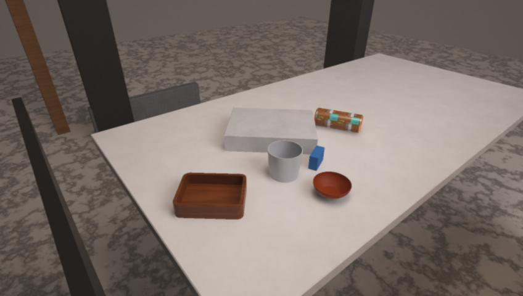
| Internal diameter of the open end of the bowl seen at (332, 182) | 7.8cm |
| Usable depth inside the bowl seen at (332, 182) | 2.5cm |
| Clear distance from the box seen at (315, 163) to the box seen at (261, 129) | 1.5cm |
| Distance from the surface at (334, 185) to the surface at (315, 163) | 7.3cm |
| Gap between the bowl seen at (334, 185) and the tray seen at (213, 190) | 14.1cm |
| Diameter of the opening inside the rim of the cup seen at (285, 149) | 7.6cm |
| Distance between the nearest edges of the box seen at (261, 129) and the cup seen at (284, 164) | 4.8cm |
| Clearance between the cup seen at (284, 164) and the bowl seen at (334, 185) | 4.1cm |
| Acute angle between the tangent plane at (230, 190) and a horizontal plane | 0 deg |
